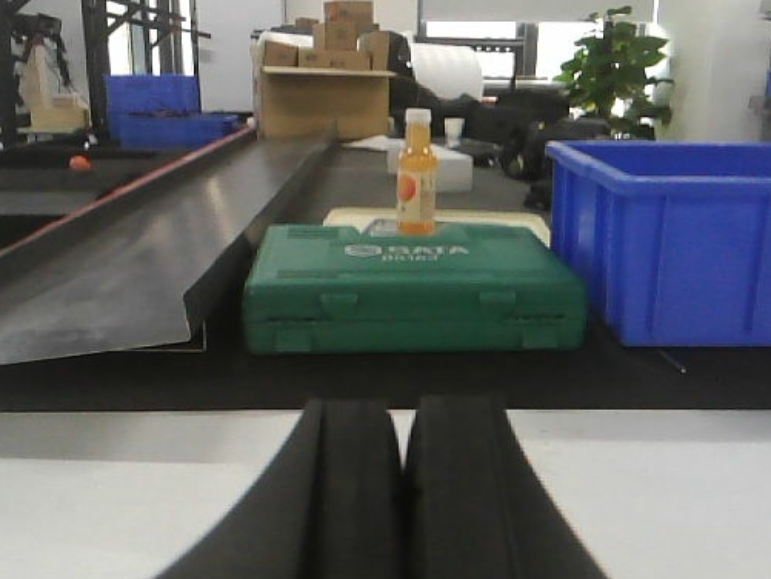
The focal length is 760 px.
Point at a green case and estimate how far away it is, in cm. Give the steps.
Location: (470, 287)
Endpoints: (245, 288), (584, 288)
Size in pixels = 584 - 245 = 339 px
Physical size ≈ 33.1 cm
Distance from the camera = focal length · physical size / size in pixels = 760 · 33.1 / 339 = 74.2 cm
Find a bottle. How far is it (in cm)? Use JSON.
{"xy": [417, 160], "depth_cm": 119.9}
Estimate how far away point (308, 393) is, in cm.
72.7
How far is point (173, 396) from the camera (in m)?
0.718
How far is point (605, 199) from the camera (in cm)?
79.7
